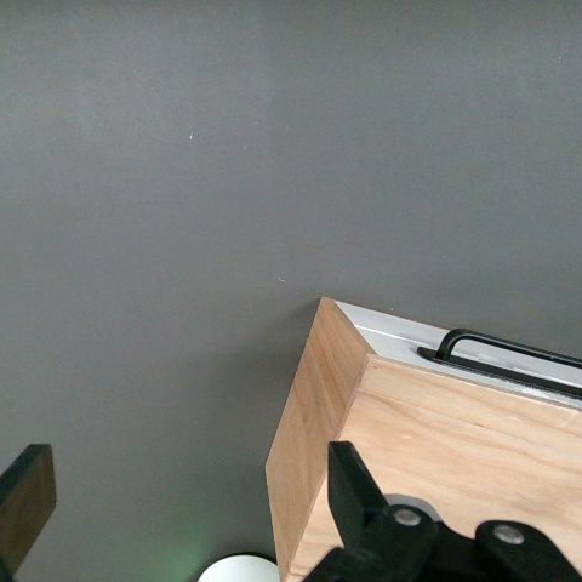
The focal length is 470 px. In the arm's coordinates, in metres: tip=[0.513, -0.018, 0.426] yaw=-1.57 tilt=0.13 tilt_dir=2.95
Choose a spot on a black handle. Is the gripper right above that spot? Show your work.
Black handle: at (443, 354)
Where the gripper would land: (222, 271)
Offset right in the picture ~ 0.211 m
Offset up in the picture ~ -0.057 m
Picture right, in the arm's axes = (cos(yaw), sin(yaw)) = (cos(-1.57), sin(-1.57)) = (0.001, -1.000)
Picture up, in the arm's axes = (-sin(yaw), cos(yaw)) = (1.000, 0.001)
Move = offset right * picture right + offset up * picture up = 0.211 * (0.001, -1.000) + (-0.057) * (1.000, 0.001) = (-0.057, -0.211) m
Goal = tip + move = (0.513, -0.018) + (-0.057, -0.211) = (0.456, -0.229) m
Distance to move = sqrt((-0.057)**2 + (-0.211)**2) = 0.219 m
Lined up (within 0.02 m)? 0.219 >= 0.02, so no
